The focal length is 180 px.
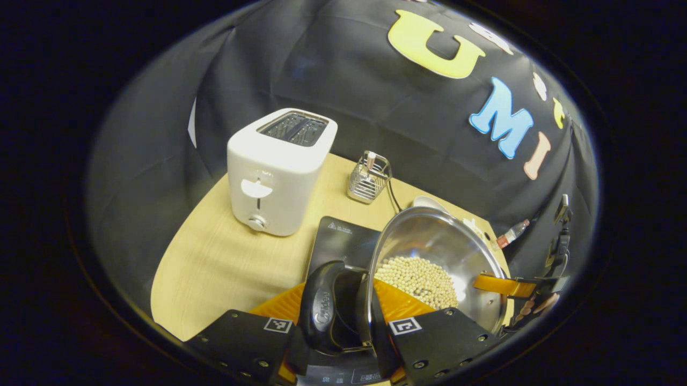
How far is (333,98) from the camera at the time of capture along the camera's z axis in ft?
1.43

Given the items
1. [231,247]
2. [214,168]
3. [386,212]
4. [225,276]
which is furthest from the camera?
[214,168]

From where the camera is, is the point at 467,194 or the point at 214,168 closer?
the point at 214,168

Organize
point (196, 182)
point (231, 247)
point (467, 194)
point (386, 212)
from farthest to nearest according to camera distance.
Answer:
1. point (467, 194)
2. point (196, 182)
3. point (386, 212)
4. point (231, 247)

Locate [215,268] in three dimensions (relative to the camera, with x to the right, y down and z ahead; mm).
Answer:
(-196, 125, 188)

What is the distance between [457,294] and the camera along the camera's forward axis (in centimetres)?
19.2

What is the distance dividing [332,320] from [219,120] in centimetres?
67.7

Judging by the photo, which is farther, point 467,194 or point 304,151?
point 467,194

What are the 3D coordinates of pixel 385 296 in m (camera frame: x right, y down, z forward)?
(0.029, 0.078, 0.097)

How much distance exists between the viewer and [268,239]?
0.880ft

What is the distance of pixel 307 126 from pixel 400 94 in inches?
13.82

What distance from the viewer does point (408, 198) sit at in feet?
1.75

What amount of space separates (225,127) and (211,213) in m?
0.41

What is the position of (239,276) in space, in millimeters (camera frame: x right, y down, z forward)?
(-156, 137, 199)

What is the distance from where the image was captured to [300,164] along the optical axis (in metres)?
0.18

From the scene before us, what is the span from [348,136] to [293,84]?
0.26 m

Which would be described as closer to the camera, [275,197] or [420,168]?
[275,197]

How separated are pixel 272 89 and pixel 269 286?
0.57 m

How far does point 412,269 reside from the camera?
20.5 centimetres

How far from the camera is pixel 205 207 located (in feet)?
0.83

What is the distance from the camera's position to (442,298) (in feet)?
0.58

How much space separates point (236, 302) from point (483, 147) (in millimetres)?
899

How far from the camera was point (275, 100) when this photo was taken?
1.388 feet
